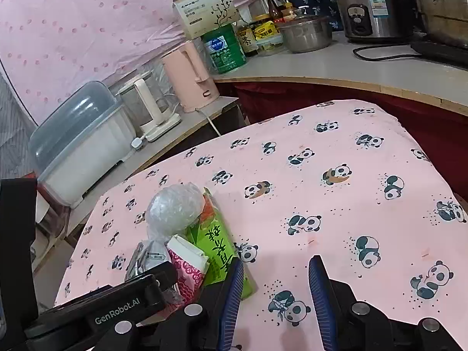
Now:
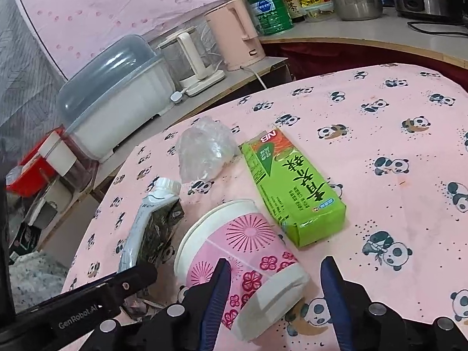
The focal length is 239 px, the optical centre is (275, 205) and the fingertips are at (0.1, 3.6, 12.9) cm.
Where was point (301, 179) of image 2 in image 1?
[217, 249]
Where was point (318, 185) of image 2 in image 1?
[228, 257]
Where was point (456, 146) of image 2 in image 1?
[374, 195]
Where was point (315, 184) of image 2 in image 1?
[226, 255]
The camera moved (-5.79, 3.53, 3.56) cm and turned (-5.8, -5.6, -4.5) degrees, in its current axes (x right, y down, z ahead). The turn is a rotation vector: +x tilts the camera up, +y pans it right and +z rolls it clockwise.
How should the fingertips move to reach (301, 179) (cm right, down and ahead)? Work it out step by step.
Match in image 1: (217, 249)
Lens distortion: small
Without the rotation = (217, 249) rotated by (5.8, 5.6, 4.5) degrees = (240, 220)
Shift in x = 240 - 301 = -61 px
Pixels from centre = 240 - 275 = -35 px
Depth = (focal length * move right - pixels from centre * move ahead) / shift = (239 * (-5.79) - (-35) * 3.56) / (-61) = (-1383.81 - (-124.6)) / (-61) = -1259.21 / (-61) = 20.6 cm
Right of the camera = (x - centre x) * depth / focal length = (301 - 275) * 20.6 / 239 = 2.2 cm
Down from the camera = (y - centre y) * depth / focal length = (179 - 205) * 20.6 / 239 = -2.2 cm
Offset = (right, down, depth) - fingertips = (2.2, -2.2, 20.6) - (0.1, 3.6, 12.9) = (2.1, -5.8, 7.7) cm
Would closing now pinch that exact spot? no
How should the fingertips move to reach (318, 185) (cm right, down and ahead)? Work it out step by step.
Match in image 1: (228, 257)
Lens distortion: small
Without the rotation = (228, 257) rotated by (5.8, 5.6, 4.5) degrees = (250, 229)
Shift in x = 250 - 318 = -68 px
Pixels from centre = 250 - 275 = -25 px
Depth = (focal length * move right - pixels from centre * move ahead) / shift = (239 * (-5.79) - (-25) * 3.56) / (-68) = (-1383.81 - (-89)) / (-68) = -1294.81 / (-68) = 19.0 cm
Right of the camera = (x - centre x) * depth / focal length = (318 - 275) * 19.0 / 239 = 3.4 cm
Down from the camera = (y - centre y) * depth / focal length = (185 - 205) * 19.0 / 239 = -1.6 cm
Offset = (right, down, depth) - fingertips = (3.4, -1.6, 19.0) - (0.1, 3.6, 12.9) = (3.3, -5.2, 6.1) cm
Would closing now pinch that exact spot? no
